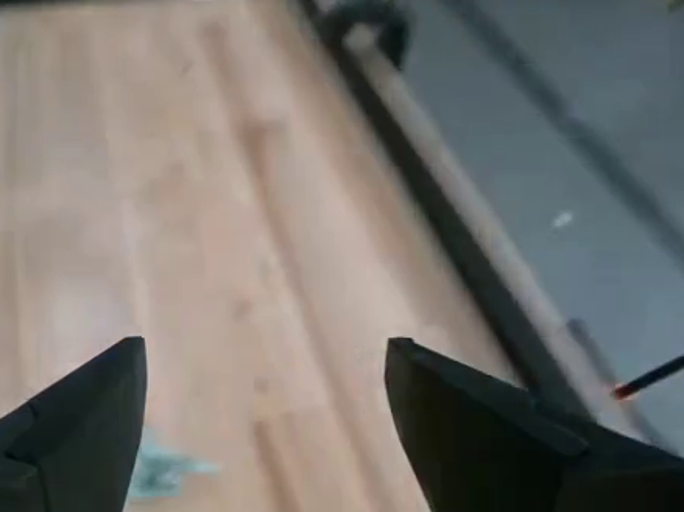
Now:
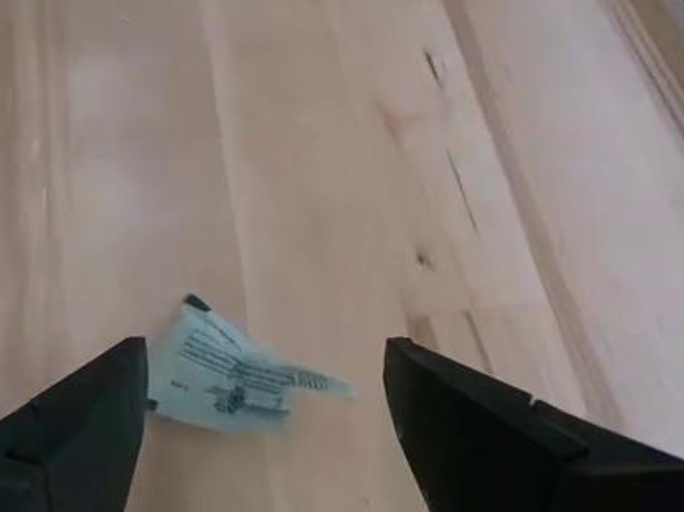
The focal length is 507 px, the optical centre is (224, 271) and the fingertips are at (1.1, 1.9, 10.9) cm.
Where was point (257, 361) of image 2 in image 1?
[162, 456]
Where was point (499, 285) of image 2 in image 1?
[305, 396]
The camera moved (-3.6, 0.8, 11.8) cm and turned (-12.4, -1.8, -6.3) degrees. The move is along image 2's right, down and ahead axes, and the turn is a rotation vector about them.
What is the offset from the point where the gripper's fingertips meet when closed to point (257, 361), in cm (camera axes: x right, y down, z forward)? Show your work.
Same point in image 1: (162, 456)
Lens distortion: small
Corrected for the turn = (162, 456) rotated by (12.4, 1.8, 6.3) degrees = (168, 332)
Parallax in x = 168 - 257 = -89 px
Pixels from centre = 168 - 224 = -56 px
Depth = (focal length · move right - pixels from centre · move ahead) / parallax = (507 · (-3.6) - (-56) · 11.8) / (-89) = (-1825.2 - (-660.8)) / (-89) = -1164.4 / (-89) = 13.1 cm
Right of the camera = (x - centre x) · depth / focal length = (257 - 224) · 13.1 / 507 = 0.9 cm
Down from the camera = (y - centre y) · depth / focal length = (361 - 271) · 13.1 / 507 = 2.3 cm
From the fingertips = (right, down, depth) - fingertips = (0.9, 2.3, 13.1) - (1.1, 1.9, 10.9) = (-0.2, 0.4, 2.2) cm
Would the fingertips close on that exact spot? no
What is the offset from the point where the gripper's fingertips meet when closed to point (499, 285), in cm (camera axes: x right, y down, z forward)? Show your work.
Same point in image 1: (305, 396)
Lens distortion: small
Corrected for the turn = (305, 396) rotated by (12.4, 1.8, 6.3) degrees = (311, 293)
Parallax in x = 311 - 499 = -188 px
Pixels from centre = 311 - 224 = 87 px
Depth = (focal length · move right - pixels from centre · move ahead) / parallax = (507 · (-3.6) - 87 · 11.8) / (-188) = (-1825.2 - 1026.6) / (-188) = -2851.8 / (-188) = 15.2 cm
Right of the camera = (x - centre x) · depth / focal length = (499 - 224) · 15.2 / 507 = 8.2 cm
Down from the camera = (y - centre y) · depth / focal length = (285 - 271) · 15.2 / 507 = 0.4 cm
From the fingertips = (right, down, depth) - fingertips = (8.2, 0.4, 15.2) - (1.1, 1.9, 10.9) = (7.1, -1.5, 4.3) cm
Would the fingertips close on that exact spot? no
